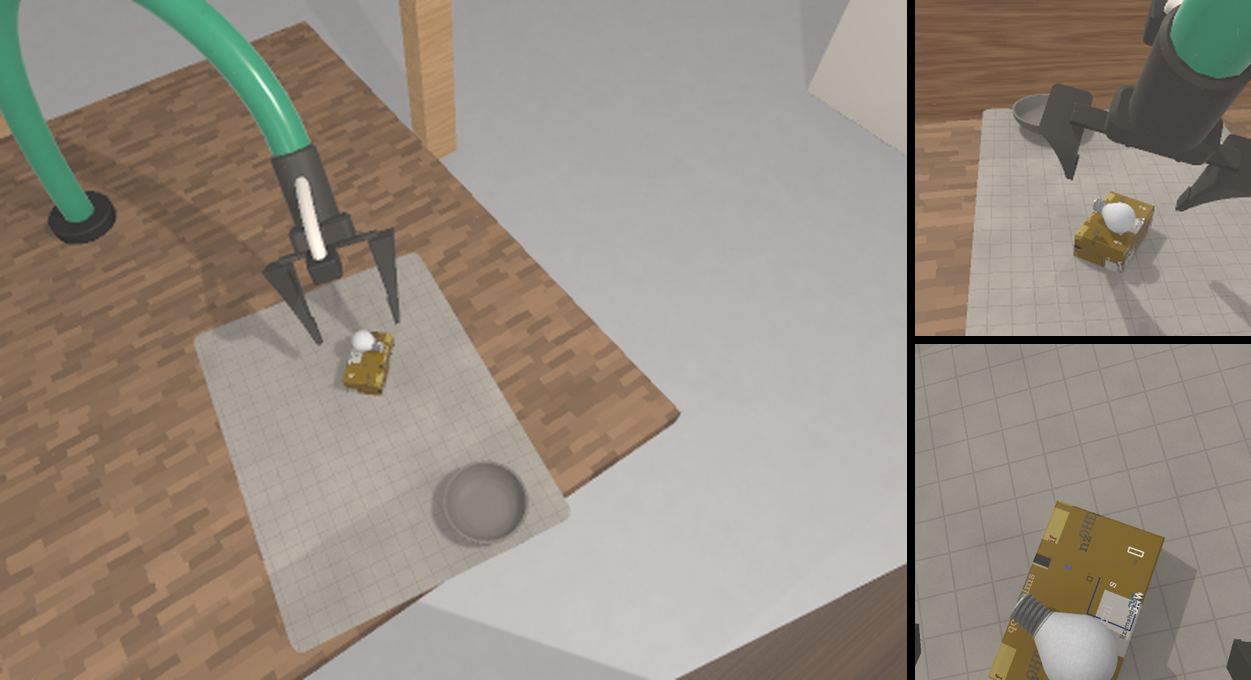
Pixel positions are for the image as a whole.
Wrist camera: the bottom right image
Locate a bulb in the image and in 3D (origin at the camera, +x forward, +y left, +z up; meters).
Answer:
(1069,646), at (0.135, 0.005, -0.043)

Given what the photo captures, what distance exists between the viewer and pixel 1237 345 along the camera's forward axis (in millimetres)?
210

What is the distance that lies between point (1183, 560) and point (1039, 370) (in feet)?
0.396

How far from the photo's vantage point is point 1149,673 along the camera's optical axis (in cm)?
18.1

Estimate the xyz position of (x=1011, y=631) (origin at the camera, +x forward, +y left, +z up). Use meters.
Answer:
(0.163, 0.028, -0.047)

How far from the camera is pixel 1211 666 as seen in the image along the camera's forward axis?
180 mm

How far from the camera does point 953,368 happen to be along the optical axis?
221 mm

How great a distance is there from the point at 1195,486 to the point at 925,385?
0.152 m

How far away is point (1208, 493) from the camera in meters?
0.195

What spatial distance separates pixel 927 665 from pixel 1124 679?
9.0 centimetres

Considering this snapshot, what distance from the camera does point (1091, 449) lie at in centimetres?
20.5

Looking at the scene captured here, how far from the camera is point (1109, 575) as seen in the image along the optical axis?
0.540ft

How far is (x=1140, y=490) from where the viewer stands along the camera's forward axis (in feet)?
0.651

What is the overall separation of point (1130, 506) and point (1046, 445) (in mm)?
52

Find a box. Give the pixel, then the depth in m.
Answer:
(1084, 582), 0.165 m

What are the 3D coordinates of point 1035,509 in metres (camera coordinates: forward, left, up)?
(0.201, 0.023, 0.001)
